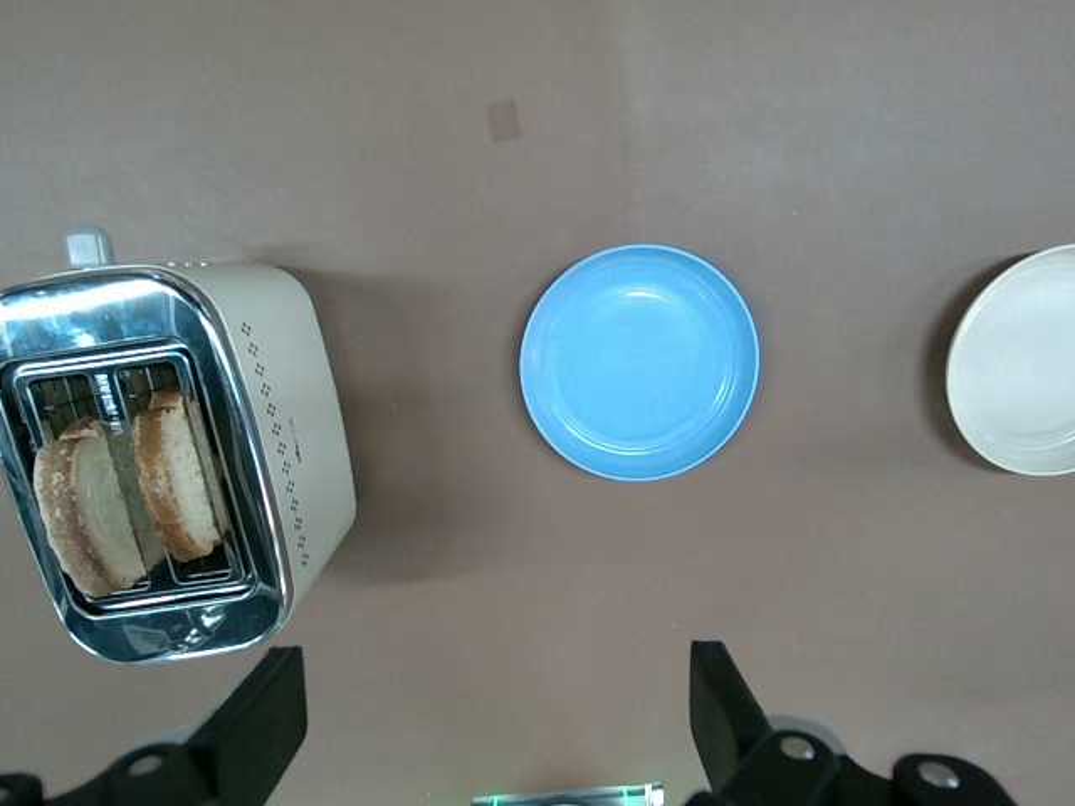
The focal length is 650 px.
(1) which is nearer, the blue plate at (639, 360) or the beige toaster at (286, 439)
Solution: The beige toaster is in front.
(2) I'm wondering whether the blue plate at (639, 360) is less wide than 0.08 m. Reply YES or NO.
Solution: NO.
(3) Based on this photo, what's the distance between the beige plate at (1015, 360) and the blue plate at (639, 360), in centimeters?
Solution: ~32.2 cm
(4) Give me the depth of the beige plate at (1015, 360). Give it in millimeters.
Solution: It's about 550 mm away.
